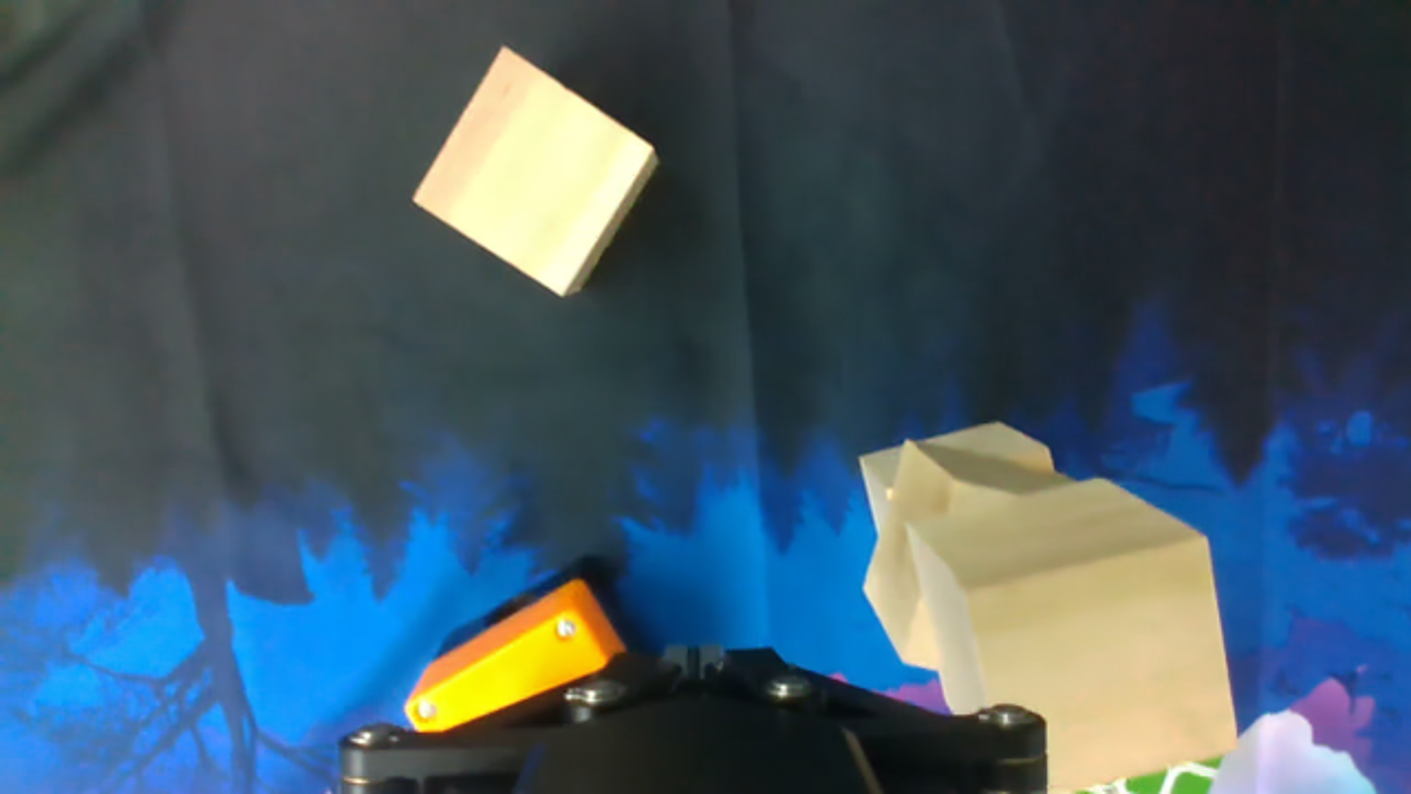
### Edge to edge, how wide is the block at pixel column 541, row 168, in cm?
6.3 cm

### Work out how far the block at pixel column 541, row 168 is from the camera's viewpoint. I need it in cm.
33.8 cm

